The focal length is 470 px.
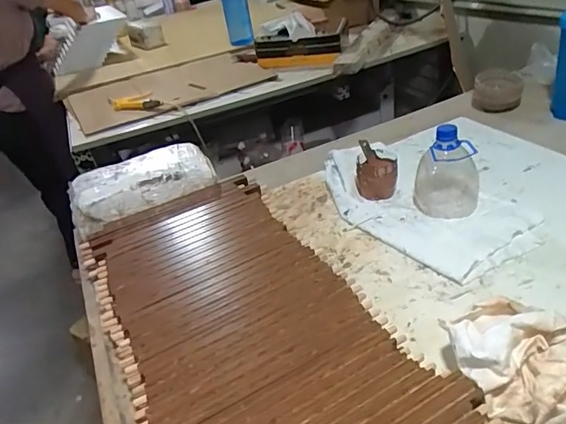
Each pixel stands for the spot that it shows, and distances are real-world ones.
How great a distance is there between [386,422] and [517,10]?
1554 millimetres

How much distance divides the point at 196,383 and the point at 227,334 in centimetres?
7.0

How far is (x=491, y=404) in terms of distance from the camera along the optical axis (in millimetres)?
442

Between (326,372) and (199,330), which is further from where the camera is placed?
(199,330)

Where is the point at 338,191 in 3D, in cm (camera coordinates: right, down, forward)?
(9.7, -3.7, 81.9)

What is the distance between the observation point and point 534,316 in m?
0.465

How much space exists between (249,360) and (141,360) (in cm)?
12.7

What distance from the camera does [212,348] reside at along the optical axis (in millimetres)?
520

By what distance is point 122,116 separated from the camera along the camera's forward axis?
1.612 m

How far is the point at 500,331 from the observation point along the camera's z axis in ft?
1.483

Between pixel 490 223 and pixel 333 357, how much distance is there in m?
0.369

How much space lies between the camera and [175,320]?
0.569 metres

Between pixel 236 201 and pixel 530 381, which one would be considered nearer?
pixel 530 381

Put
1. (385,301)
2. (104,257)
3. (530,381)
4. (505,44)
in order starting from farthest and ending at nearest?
(505,44)
(104,257)
(385,301)
(530,381)

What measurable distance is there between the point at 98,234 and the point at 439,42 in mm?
1416

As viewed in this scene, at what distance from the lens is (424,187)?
0.791 meters

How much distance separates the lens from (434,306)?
0.594m

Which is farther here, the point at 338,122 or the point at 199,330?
the point at 338,122

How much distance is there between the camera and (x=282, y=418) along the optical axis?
0.436 metres

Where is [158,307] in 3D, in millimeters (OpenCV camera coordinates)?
(-158, 122, 595)

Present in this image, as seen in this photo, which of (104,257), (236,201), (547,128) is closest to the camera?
(104,257)

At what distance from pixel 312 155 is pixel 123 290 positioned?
0.536 m

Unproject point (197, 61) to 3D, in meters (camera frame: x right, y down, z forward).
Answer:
(-0.380, -0.667, 2.066)
